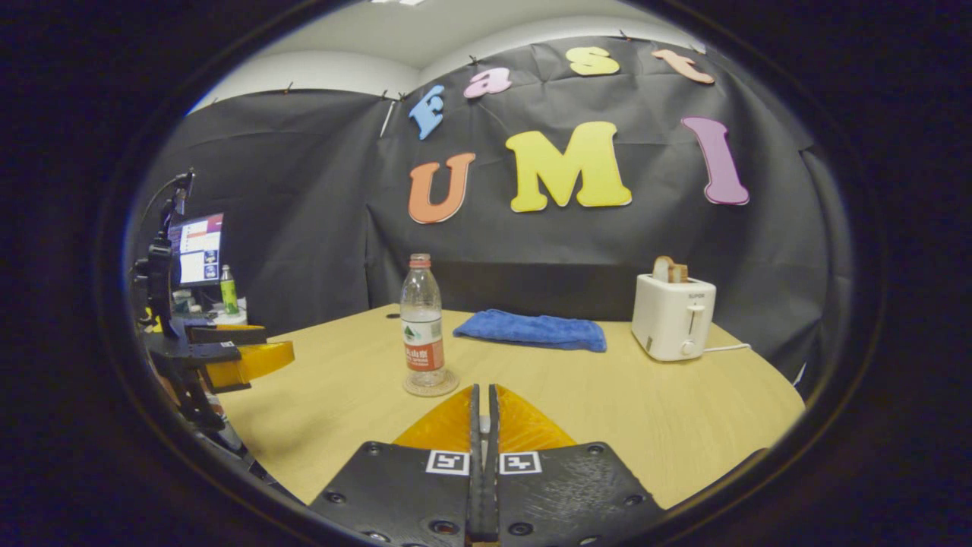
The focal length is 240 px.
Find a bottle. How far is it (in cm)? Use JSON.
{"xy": [420, 289], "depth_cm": 31.4}
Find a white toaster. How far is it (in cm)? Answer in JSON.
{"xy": [673, 305], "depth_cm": 32.9}
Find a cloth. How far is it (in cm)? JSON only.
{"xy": [544, 331], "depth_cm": 53.7}
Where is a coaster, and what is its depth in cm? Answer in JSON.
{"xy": [437, 390], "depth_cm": 32.8}
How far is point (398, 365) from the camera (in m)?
0.410
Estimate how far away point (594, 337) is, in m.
0.475
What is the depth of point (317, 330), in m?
0.573
